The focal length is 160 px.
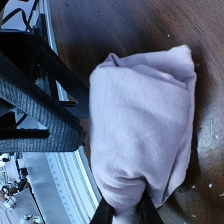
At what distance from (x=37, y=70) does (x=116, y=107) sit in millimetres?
88

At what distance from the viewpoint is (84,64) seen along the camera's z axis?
0.480ft

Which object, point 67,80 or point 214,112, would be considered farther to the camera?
point 67,80

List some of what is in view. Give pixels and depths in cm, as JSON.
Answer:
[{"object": "roll", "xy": [141, 126], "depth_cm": 6.5}]

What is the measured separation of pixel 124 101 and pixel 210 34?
2.11 inches

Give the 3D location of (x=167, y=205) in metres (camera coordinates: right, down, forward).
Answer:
(0.035, 0.061, 0.086)

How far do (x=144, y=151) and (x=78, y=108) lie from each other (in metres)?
0.071

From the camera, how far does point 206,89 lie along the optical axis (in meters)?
0.066

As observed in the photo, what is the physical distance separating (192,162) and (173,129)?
0.088 feet

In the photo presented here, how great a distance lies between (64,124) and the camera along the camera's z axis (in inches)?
2.80

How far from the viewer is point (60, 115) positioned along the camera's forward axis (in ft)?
0.228

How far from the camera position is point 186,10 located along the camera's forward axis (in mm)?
66

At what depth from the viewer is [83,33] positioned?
145 millimetres

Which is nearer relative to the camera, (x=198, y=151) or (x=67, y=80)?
(x=198, y=151)

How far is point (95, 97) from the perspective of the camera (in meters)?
0.074

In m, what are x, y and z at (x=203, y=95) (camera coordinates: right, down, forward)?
(0.044, -0.008, 0.067)

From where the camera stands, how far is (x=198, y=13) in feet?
0.202

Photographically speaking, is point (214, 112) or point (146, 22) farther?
point (146, 22)
